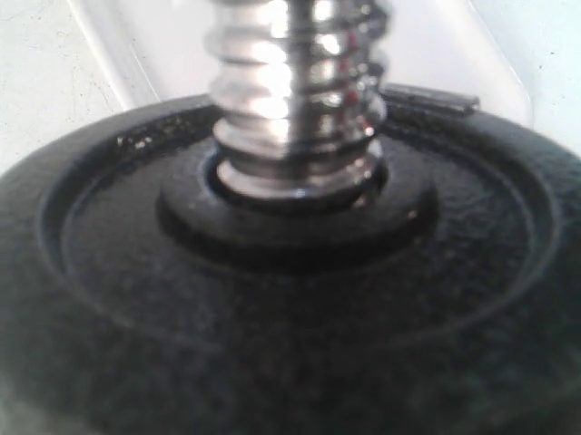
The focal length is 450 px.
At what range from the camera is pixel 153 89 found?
0.790ft

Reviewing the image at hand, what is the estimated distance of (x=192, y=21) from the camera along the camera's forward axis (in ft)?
0.818

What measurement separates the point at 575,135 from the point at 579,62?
0.044m

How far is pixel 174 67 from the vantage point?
243mm

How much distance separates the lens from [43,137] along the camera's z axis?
233 mm

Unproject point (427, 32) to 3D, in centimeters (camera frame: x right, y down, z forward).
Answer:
(7.7, -9.2, 25.1)

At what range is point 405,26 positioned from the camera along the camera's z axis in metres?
0.251

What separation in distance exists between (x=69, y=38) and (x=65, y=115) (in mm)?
44

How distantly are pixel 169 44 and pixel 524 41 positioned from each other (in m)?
0.197

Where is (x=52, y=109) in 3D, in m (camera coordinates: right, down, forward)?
(-0.124, -0.046, 0.237)

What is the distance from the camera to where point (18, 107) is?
0.238m

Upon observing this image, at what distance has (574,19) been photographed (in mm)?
257

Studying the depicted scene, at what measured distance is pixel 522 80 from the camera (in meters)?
0.247

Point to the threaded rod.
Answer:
(295, 90)
